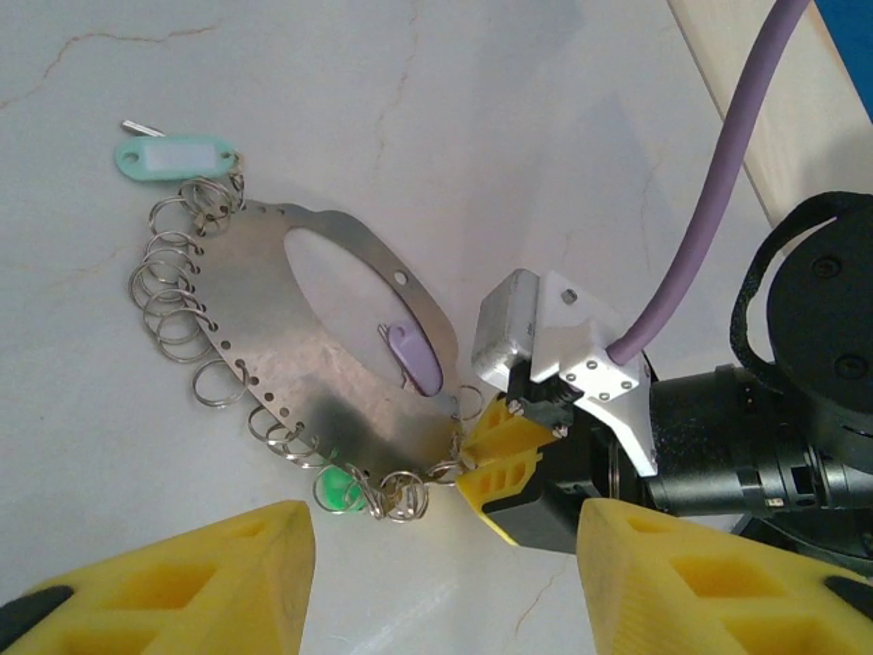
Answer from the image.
Query: Does the gripper have to shift right to be in line with the green tag @ column 334, row 489, which stays put?
1. No
2. Yes
Result: 1
Query: Which way, left or right, should the green tag @ column 334, row 489 be dragged across the image to reach the mint tag @ column 169, row 154?
1. left
2. right
Result: 1
Query: Is the purple-tagged key within 10 centimeters of the gripper's fingertips by straight-line distance?
1. Yes
2. No
Result: 2
Query: Does a forward move of 7 centimeters take the gripper's fingertips past the green tag @ column 334, row 489?
1. No
2. Yes
Result: 1
Query: Which way in the image, up or down, should the robot move the mint tag @ column 169, row 154 to put it at the purple-tagged key?
1. up
2. down
Result: 2
Query: Ignoring horizontal offset, is the green tag @ column 334, row 489 down or up from the mint tag @ column 169, row 154 in the frame?
1. up
2. down
Result: 2
